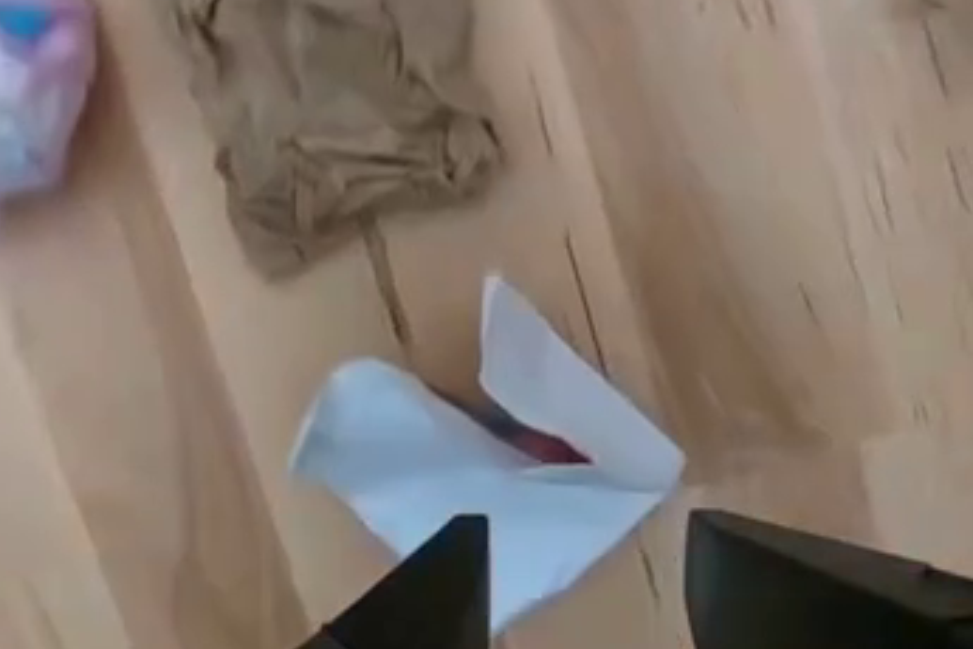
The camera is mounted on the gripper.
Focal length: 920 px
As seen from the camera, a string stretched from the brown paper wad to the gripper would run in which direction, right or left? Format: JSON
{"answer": "right"}

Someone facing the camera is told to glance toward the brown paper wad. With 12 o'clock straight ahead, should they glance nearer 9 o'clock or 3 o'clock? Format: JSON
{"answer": "3 o'clock"}

